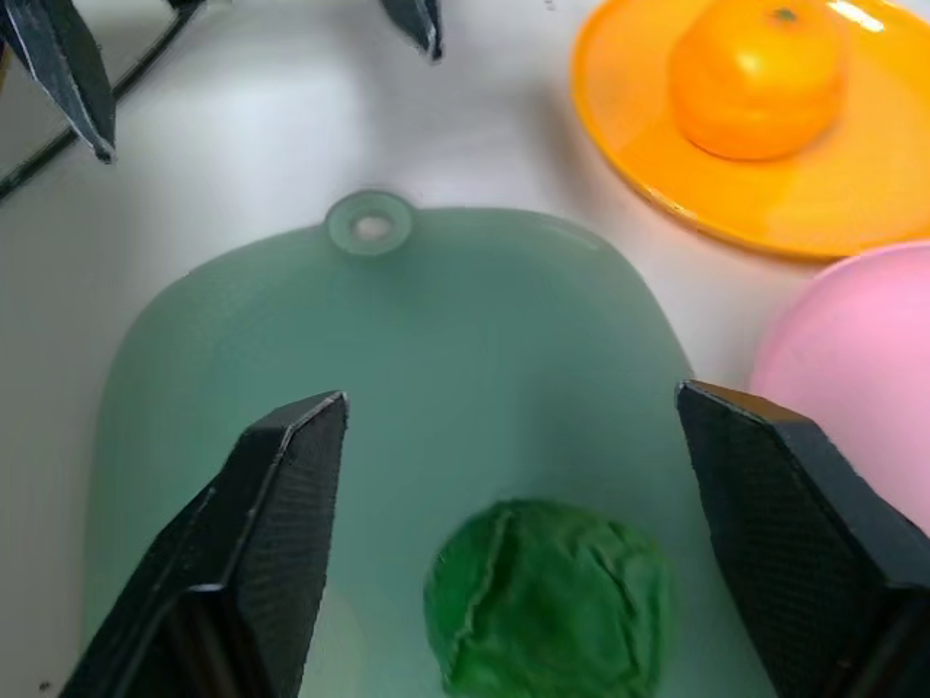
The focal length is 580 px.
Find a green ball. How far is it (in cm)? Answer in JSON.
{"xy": [551, 594], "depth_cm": 13.3}
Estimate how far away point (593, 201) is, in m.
0.247
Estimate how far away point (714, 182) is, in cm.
25.2
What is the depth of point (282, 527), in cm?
6.9
